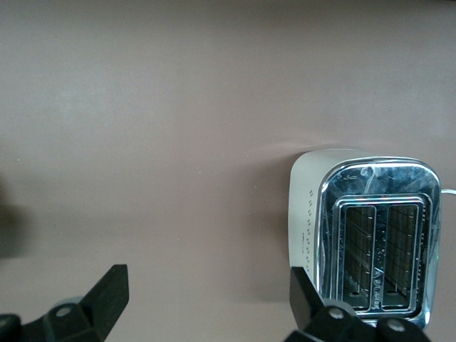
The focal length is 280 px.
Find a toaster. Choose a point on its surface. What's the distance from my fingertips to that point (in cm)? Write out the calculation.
Where the fingertips would meet: pixel (211, 272), depth ≈ 16.4 cm
Toaster: pixel (365, 209), depth ≈ 34.6 cm
Forward = object depth - fingertip depth = 34.6 - 16.4 = 18.2 cm
Right of the fingertips ≈ 18.2 cm
Down from the fingertips ≈ -1.2 cm
Distance = sqrt(forward^2 + right^2 + down^2) = sqrt(18.2^2 + 18.2^2 + (-1.2)^2) = 25.8 cm
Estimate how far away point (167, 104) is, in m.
0.482
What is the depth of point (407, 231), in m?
0.349
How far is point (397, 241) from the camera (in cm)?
36.7
